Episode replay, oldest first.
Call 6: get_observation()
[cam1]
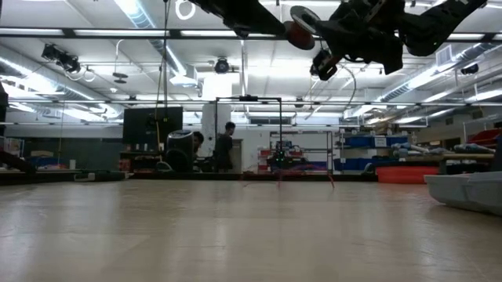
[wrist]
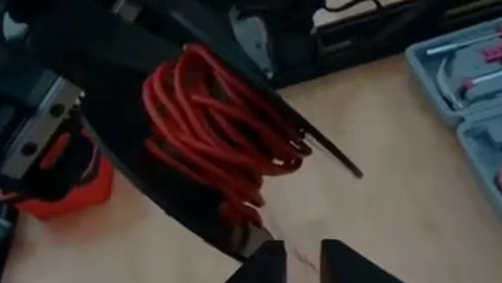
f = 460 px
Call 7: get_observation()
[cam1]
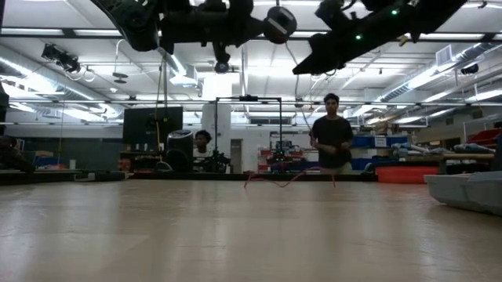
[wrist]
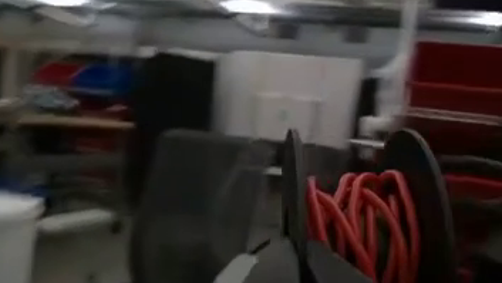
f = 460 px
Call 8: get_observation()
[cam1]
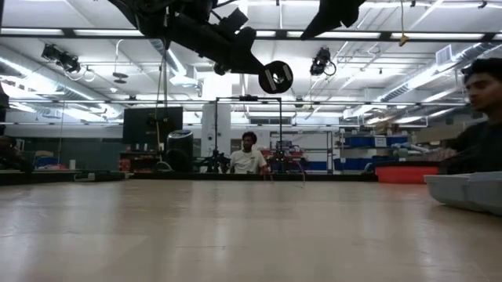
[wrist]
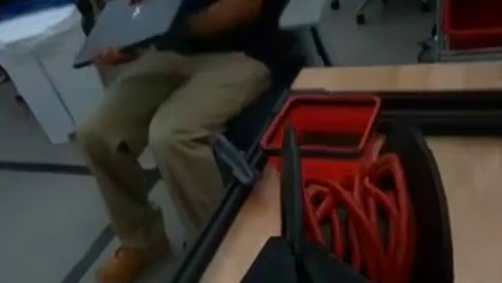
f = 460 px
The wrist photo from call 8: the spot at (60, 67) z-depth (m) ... 2.294
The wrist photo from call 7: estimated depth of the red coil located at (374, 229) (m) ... 0.125
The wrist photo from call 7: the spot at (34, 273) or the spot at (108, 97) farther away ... spot at (108, 97)
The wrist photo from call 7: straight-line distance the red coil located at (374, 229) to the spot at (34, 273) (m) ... 3.166
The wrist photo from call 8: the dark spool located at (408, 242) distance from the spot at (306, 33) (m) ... 1.134
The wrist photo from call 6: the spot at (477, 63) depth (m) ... 0.470
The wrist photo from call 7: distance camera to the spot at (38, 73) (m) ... 5.144
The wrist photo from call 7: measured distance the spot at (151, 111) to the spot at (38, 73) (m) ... 1.476
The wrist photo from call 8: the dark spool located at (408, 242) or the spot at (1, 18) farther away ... spot at (1, 18)
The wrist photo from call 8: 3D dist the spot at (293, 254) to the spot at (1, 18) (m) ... 3.308
